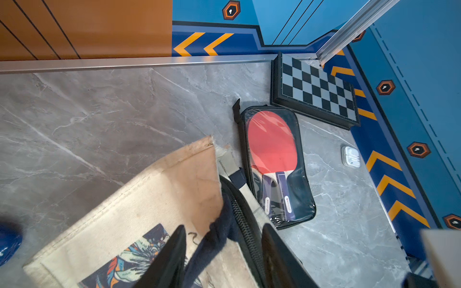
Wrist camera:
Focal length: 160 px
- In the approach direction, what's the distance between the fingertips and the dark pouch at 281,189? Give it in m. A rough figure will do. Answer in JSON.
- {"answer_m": 0.24}
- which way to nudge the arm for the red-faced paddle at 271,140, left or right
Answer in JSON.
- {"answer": "right"}
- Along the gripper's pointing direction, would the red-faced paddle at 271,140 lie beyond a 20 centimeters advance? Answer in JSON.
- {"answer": true}
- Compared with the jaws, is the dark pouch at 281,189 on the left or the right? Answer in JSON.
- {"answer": "right"}
